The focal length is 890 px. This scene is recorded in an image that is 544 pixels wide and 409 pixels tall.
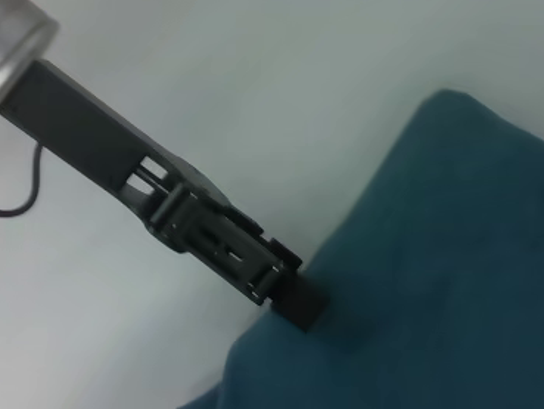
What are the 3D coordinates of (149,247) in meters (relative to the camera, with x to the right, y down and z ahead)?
(-0.066, 0.023, 0.489)

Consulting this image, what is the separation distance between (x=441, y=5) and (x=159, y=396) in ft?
0.915

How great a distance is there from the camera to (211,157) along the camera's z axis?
0.513m

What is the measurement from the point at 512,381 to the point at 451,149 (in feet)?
0.422

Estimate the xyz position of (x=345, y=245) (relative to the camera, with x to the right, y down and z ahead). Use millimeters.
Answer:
(36, 21, 441)

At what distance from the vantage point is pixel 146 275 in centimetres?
47.9

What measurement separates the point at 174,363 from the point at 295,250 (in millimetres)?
82

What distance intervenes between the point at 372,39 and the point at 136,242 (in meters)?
0.183

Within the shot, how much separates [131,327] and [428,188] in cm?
16.6

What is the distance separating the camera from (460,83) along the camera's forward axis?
49.1cm

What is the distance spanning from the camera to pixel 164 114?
1.785 ft

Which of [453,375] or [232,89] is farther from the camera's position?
[232,89]

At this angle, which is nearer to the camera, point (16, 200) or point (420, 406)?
point (420, 406)

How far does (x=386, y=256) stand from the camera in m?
0.431

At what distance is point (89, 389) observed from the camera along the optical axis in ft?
1.472

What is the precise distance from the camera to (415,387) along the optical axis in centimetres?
38.9

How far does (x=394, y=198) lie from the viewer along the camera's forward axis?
0.448 meters

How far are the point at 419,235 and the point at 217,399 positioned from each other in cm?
12.3

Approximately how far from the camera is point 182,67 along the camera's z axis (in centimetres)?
56.4

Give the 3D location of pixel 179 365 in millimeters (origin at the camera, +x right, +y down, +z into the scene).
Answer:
(-45, 78, 442)

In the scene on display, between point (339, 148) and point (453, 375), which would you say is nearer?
point (453, 375)
